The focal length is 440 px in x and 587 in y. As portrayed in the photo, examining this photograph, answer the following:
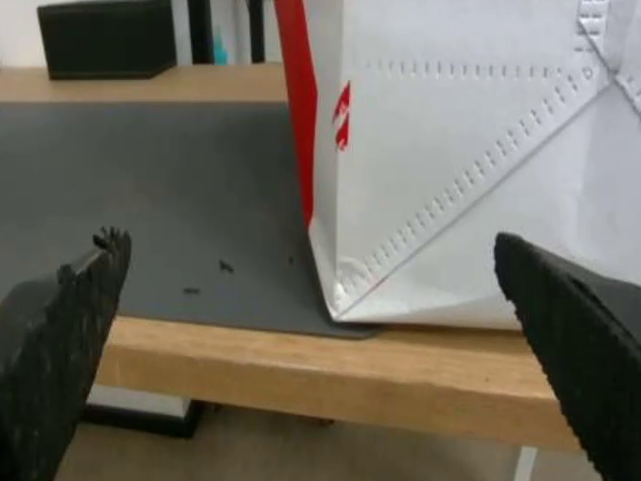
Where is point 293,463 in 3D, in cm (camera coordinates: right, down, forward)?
(-7.4, 44.0, 115.3)

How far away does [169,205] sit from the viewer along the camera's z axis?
36.1 cm

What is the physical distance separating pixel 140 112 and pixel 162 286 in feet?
1.17

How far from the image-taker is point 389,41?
0.685 feet

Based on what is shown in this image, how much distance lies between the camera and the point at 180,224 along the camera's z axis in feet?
1.11

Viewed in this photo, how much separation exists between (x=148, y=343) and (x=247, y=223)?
0.375 ft

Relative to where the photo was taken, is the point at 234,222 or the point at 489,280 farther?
the point at 234,222

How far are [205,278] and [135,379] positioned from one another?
2.51 inches

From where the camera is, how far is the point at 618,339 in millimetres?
88

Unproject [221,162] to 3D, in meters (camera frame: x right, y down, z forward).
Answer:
(-0.099, -0.058, 0.431)

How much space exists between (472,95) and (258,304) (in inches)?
5.71

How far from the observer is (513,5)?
0.20m

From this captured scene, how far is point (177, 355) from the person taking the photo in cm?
24.9

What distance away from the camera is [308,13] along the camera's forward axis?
22.3 cm

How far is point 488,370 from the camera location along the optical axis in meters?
0.25

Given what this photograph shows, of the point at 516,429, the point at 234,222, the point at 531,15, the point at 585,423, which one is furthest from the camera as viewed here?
the point at 234,222

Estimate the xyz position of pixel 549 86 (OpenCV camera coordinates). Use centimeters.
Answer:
(10.3, -5.2, 21.0)

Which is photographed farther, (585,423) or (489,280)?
(489,280)

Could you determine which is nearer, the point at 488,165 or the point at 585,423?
the point at 585,423

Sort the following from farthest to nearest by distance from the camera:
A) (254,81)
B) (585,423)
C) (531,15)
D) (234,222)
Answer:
(254,81)
(234,222)
(531,15)
(585,423)

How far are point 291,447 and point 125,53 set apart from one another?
2.768 ft

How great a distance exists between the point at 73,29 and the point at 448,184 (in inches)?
29.15

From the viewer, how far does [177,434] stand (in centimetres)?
122.0
